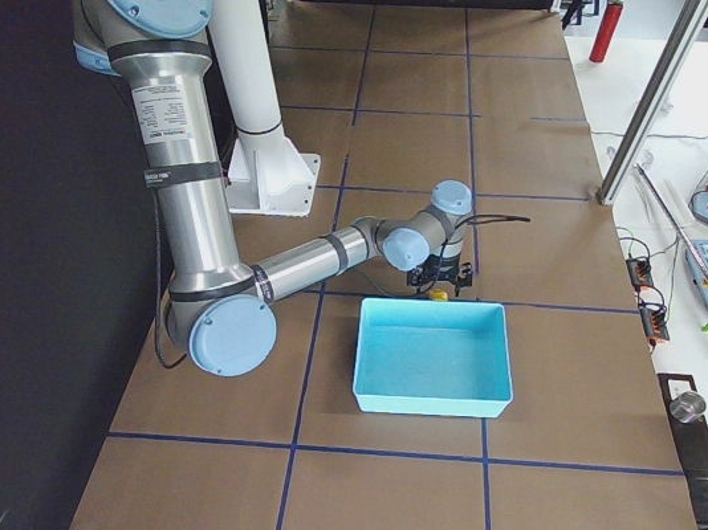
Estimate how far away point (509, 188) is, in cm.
148.0
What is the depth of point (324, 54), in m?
1.934
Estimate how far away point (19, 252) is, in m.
0.856
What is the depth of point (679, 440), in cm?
105.8
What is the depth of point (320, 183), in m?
1.490
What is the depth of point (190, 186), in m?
0.610
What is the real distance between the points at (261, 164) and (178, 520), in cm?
90.2
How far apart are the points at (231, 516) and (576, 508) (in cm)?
66.9
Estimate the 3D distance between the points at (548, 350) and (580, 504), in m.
0.347
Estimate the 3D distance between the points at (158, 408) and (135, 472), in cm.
13.8
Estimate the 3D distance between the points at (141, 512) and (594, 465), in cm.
90.8
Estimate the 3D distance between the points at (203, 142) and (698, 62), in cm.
231.0
